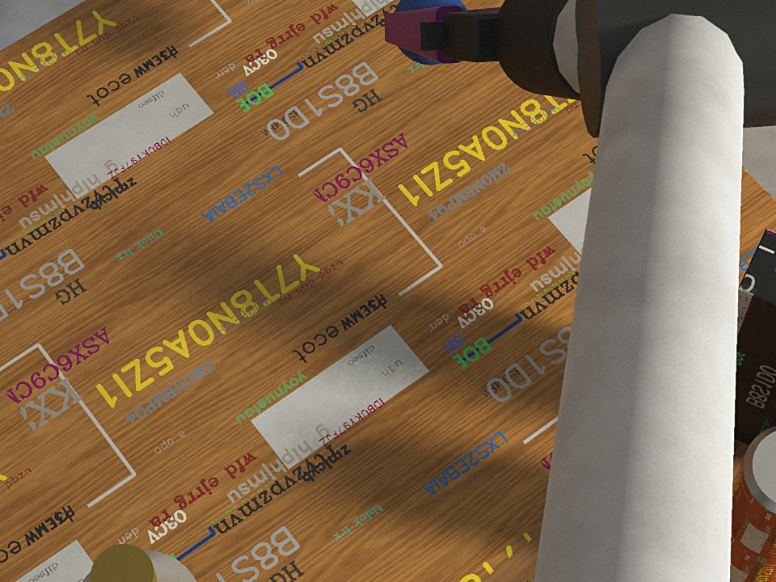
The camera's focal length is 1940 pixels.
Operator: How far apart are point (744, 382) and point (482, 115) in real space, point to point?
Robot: 27.6 cm
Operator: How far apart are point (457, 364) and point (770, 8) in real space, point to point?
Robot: 39.5 cm
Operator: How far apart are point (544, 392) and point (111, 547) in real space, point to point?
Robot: 34.7 cm
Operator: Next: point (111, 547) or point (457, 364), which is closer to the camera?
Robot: Point (111, 547)
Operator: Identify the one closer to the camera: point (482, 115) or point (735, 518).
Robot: Point (735, 518)
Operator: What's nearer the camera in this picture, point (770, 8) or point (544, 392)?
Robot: Point (770, 8)
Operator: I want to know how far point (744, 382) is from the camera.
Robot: 109.5 cm
